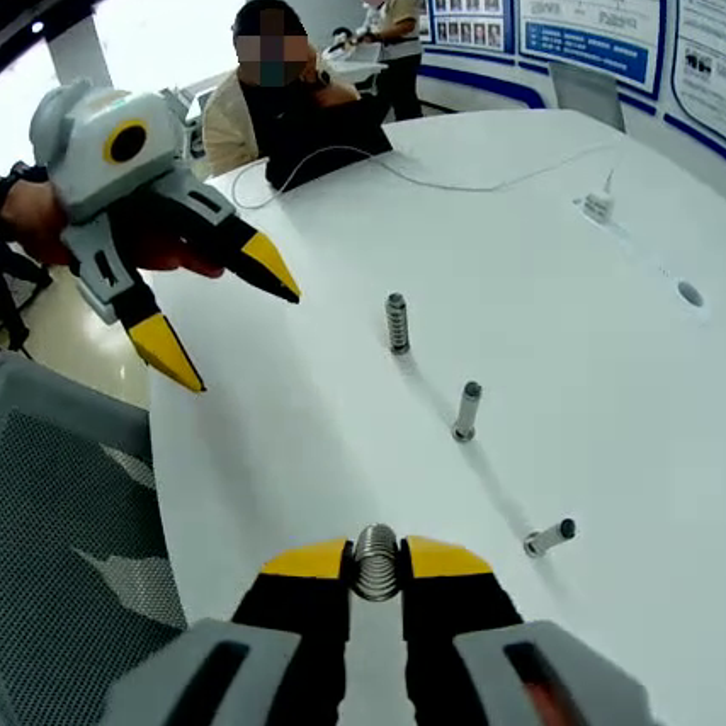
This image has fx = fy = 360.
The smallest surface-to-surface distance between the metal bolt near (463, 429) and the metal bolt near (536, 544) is 7.9 centimeters.
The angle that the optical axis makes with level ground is 53 deg.
